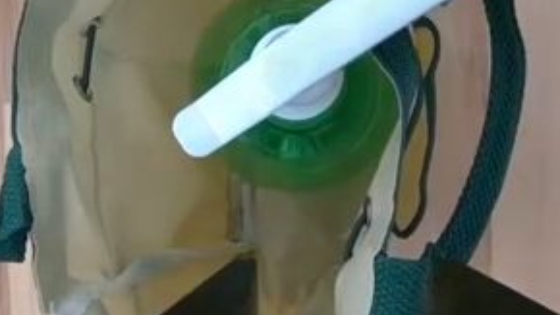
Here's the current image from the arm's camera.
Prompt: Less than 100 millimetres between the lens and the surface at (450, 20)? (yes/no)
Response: no

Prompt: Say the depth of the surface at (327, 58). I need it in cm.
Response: Depth: 13 centimetres.

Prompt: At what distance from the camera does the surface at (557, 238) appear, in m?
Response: Looks like 0.29 metres.

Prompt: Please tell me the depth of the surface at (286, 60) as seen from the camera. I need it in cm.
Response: About 13 centimetres.

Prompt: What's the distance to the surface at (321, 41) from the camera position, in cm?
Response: 13 centimetres from the camera.

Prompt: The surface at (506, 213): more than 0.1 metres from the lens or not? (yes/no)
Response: yes

